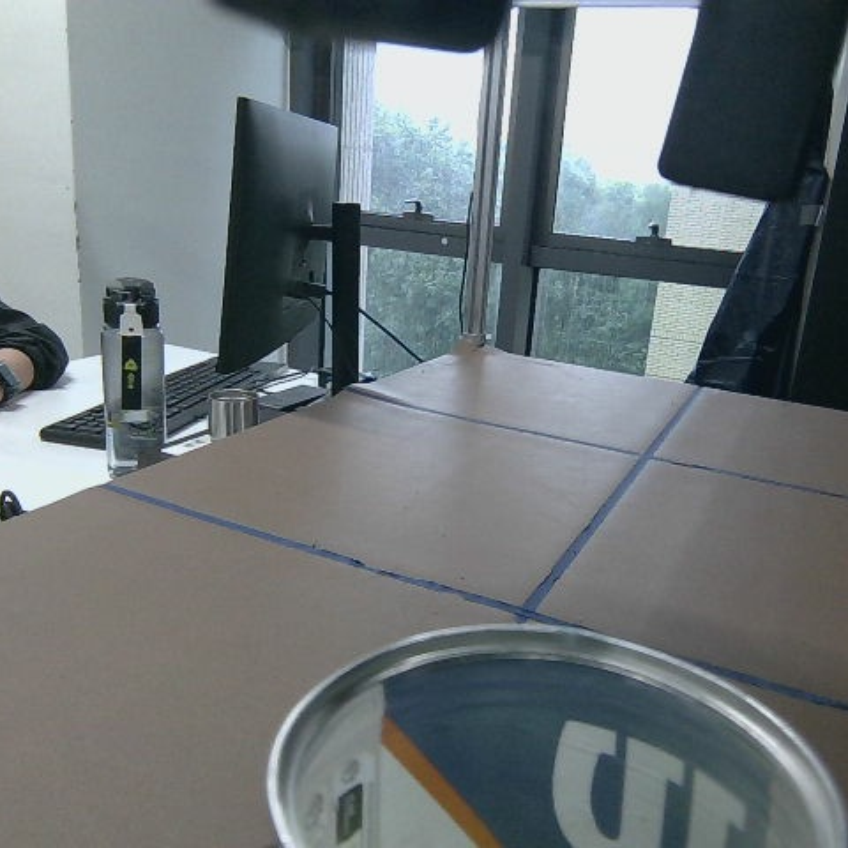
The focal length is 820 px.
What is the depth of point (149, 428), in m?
0.991
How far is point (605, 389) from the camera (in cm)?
122.4
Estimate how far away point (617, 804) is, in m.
0.401
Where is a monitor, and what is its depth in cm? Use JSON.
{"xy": [283, 172], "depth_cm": 107.1}
